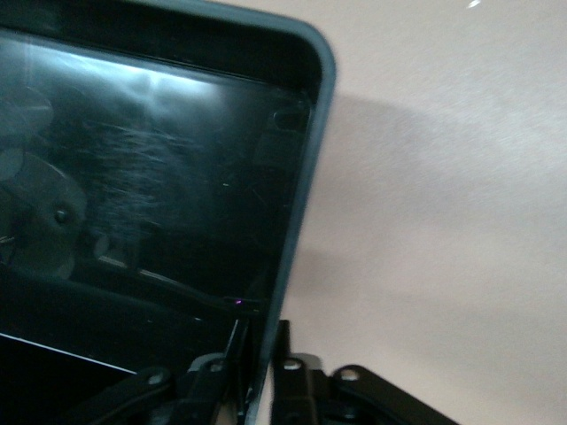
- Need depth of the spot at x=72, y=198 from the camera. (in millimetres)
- Estimated at 212 mm.
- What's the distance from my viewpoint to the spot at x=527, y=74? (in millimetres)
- 170 mm.
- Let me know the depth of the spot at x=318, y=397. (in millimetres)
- It's about 106 mm away.
